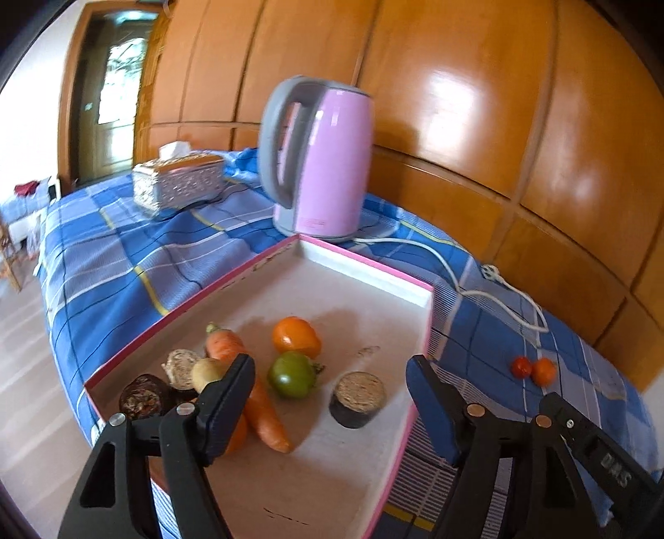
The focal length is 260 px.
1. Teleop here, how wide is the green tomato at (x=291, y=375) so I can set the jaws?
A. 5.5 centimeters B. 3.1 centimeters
B. 3.1 centimeters
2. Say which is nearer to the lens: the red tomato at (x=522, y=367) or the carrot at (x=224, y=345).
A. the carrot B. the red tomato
A. the carrot
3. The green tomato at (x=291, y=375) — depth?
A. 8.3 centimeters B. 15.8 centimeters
B. 15.8 centimeters
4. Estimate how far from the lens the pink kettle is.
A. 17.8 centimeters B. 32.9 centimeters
B. 32.9 centimeters
